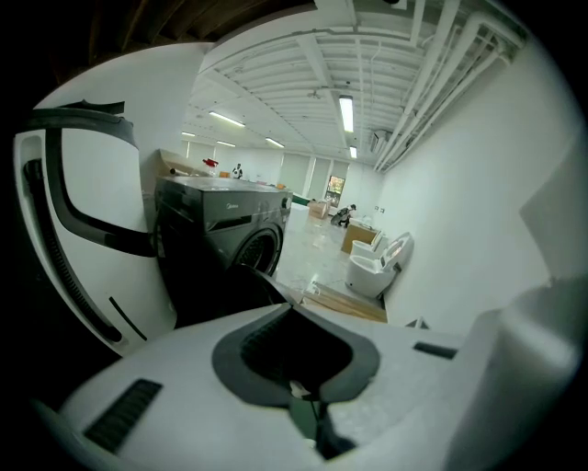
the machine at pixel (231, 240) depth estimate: 0.48 metres
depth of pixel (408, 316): 0.94 metres
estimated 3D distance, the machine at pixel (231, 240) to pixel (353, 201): 5.44 metres
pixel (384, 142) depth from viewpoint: 2.40 metres
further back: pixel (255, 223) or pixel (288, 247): Pixel (288, 247)
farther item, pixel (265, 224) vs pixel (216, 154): Pixel (216, 154)
